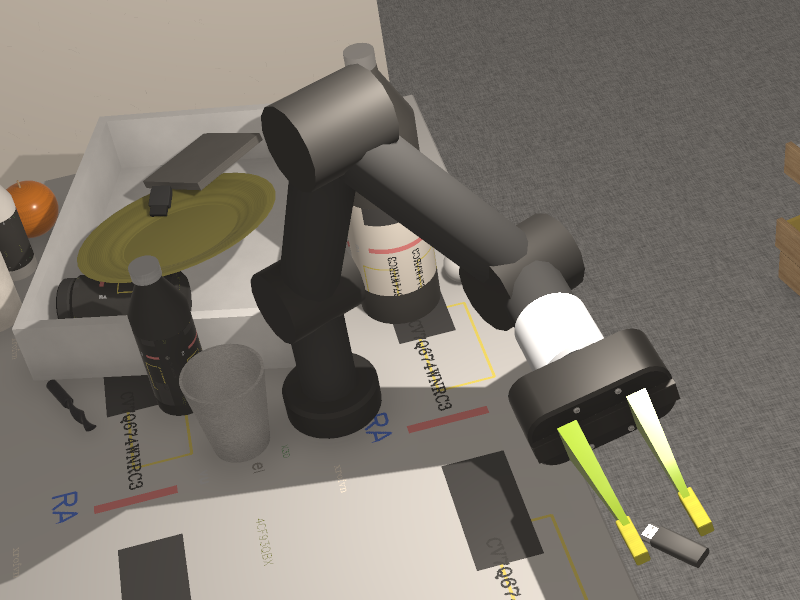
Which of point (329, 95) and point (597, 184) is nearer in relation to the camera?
point (329, 95)

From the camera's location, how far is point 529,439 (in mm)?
1037

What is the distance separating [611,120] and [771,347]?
0.822 metres

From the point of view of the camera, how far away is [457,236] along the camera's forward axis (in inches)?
44.05

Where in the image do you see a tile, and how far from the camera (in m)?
(203, 160), 1.626 m

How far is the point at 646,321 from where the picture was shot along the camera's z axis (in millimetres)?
2618

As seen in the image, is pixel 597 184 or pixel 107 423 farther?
pixel 597 184

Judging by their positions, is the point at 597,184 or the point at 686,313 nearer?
the point at 686,313

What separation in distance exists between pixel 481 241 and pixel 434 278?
1.115ft

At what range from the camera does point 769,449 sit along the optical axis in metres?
2.336

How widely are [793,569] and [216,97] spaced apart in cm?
115.7

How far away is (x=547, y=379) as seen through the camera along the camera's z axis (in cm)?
104.9

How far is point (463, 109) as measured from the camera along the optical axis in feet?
10.690

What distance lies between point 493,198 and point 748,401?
31.38 inches

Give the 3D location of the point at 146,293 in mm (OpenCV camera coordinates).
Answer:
(-244, -6, 1319)

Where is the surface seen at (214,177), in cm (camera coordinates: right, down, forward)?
(-21.5, -14.2, 158.8)

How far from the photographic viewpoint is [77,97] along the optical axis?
2.031 meters

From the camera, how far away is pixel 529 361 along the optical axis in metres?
1.099
